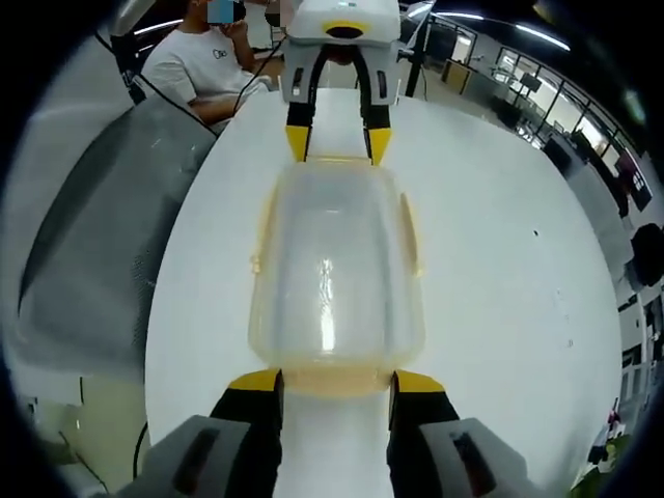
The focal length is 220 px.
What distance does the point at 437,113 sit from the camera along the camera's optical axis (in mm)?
443

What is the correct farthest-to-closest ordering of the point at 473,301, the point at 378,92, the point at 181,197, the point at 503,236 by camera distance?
the point at 181,197 → the point at 503,236 → the point at 473,301 → the point at 378,92

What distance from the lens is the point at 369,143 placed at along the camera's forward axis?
0.593 ft

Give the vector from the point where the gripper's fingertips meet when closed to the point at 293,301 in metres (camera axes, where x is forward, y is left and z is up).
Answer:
(0.051, 0.044, 0.024)

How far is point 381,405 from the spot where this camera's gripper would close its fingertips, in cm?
8.6

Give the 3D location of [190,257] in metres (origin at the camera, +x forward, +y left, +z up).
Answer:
(0.219, 0.168, 0.008)

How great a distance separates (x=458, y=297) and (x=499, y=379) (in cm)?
11.6

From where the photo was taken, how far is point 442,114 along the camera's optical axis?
0.446 metres

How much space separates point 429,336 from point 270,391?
167mm

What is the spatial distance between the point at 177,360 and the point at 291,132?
0.251 m

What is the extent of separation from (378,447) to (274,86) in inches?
48.98

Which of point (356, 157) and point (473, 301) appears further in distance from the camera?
point (356, 157)

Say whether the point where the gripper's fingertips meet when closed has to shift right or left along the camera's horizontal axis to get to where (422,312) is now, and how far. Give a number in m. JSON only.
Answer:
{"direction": "right", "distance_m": 0.079}

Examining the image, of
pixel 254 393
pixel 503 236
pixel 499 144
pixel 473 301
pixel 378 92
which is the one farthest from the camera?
pixel 499 144

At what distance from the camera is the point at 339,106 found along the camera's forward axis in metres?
0.401

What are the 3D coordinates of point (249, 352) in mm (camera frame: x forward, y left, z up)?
(180, 76, -81)

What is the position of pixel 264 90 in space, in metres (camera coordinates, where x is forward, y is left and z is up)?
(0.666, 0.287, 0.727)

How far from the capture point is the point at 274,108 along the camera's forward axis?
1.288 feet

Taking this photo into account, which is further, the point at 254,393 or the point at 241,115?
the point at 241,115

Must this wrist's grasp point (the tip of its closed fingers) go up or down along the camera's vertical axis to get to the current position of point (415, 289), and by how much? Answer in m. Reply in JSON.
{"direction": "up", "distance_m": 0.029}

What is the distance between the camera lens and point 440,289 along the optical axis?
0.215 metres

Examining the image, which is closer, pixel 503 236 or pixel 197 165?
pixel 503 236

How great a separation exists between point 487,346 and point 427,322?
8.4 centimetres

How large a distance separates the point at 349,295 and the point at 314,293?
2.9 centimetres

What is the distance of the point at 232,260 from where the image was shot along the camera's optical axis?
0.722 ft

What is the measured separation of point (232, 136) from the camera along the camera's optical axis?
0.335 m

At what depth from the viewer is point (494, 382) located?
0.167 metres
